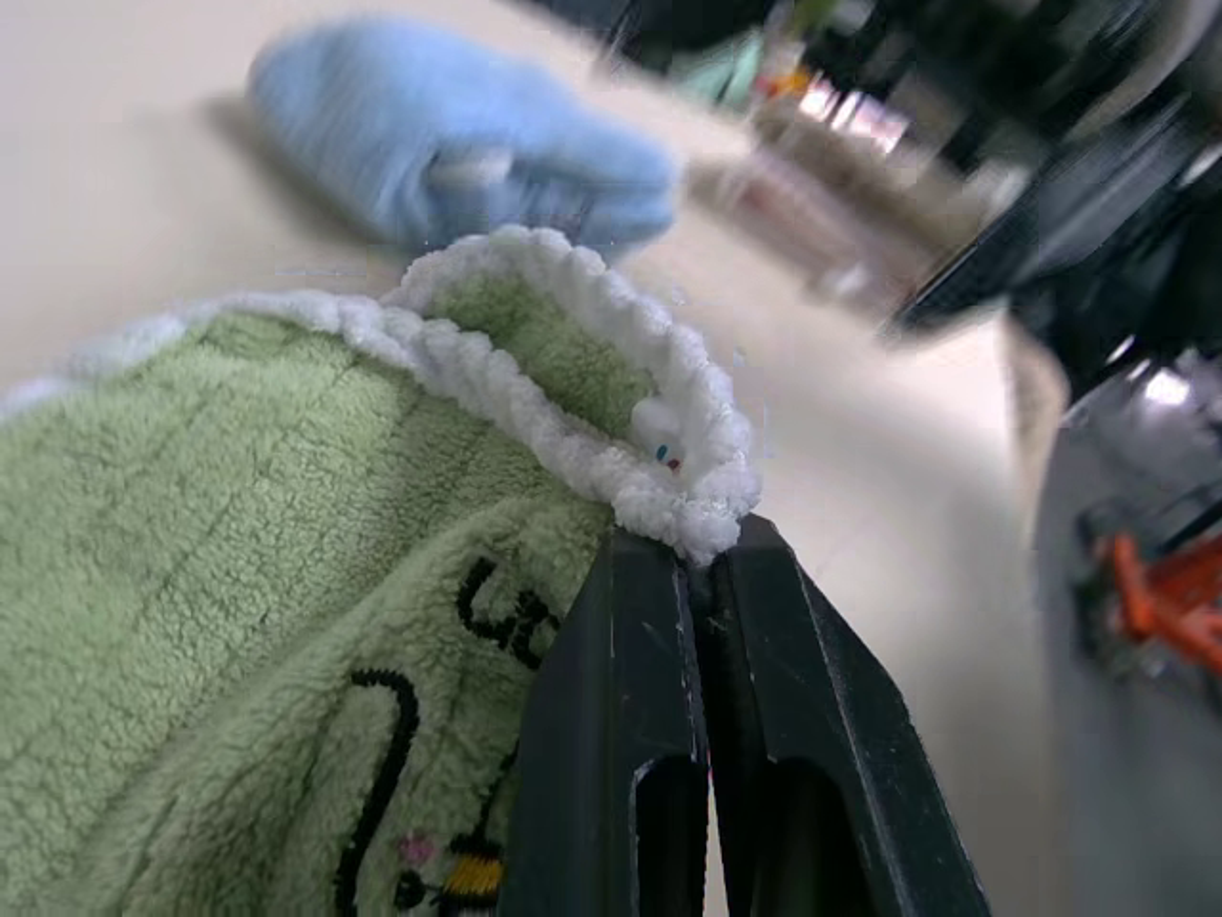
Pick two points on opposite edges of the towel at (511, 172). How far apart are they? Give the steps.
Actual size ≈ 17.9 cm
Opposite edges: (250, 75), (663, 229)
Size in pixels = √((663 − 250)² + (229 − 75)²) = 441 px
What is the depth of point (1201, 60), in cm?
13.1
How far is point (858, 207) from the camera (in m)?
0.441
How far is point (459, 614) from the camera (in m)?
0.092
